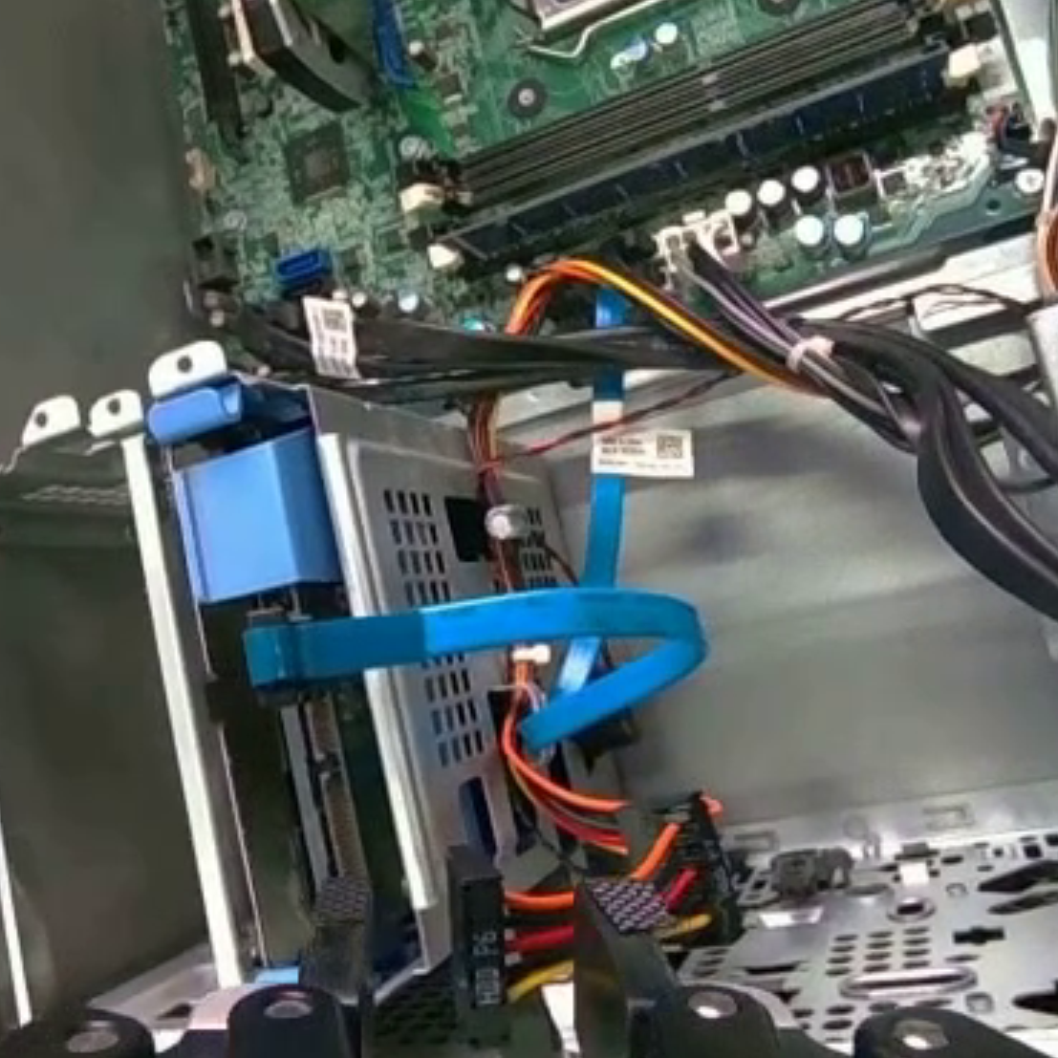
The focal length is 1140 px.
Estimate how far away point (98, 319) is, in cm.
32.0
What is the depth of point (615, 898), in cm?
14.5
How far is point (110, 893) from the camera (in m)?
0.263
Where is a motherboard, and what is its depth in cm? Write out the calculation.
Location: (500, 32)
Edge pixels: (173, 58), (1010, 58)
Size in pixels = 1010 - 173 = 837 px
Real size ≈ 26.3 cm
Depth = focal length × real size / size in pixels = 1140 × 26.3 / 837 = 35.8 cm
